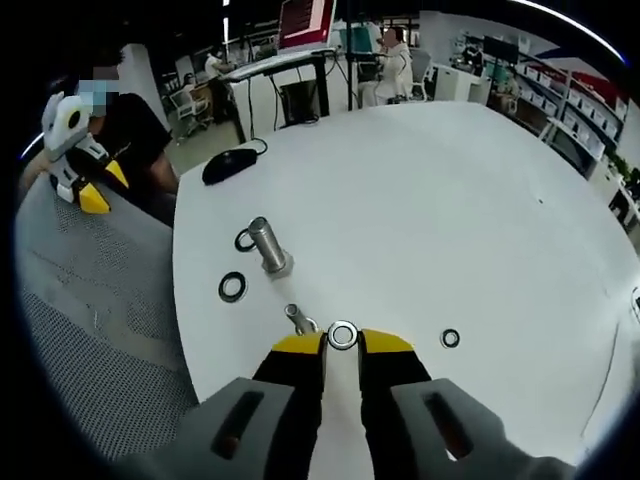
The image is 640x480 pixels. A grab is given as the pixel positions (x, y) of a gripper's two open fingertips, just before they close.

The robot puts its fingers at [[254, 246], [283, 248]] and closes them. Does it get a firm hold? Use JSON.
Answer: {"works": true}

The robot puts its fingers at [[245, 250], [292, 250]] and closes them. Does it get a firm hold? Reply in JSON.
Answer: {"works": true}

